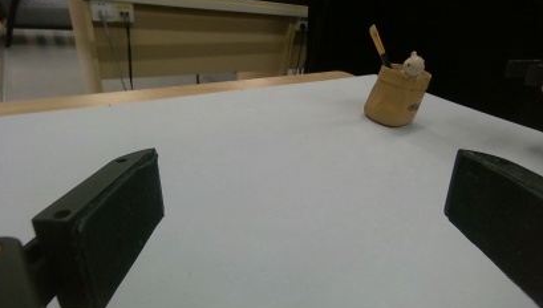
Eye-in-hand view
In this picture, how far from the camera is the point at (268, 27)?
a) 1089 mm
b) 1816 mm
b) 1816 mm
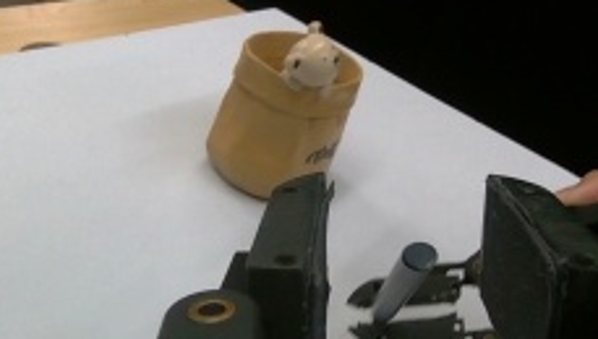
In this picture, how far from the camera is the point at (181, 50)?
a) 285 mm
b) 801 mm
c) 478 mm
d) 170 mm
c) 478 mm
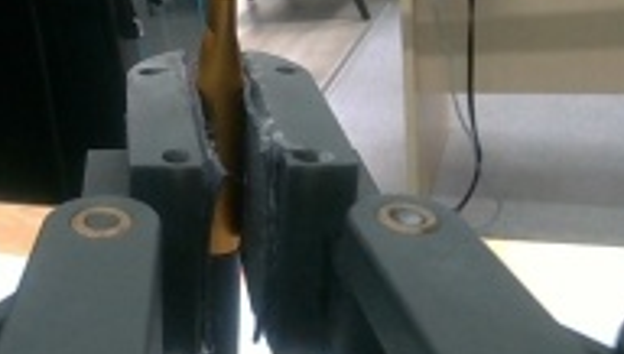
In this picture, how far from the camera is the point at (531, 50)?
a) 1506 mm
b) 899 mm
a) 1506 mm
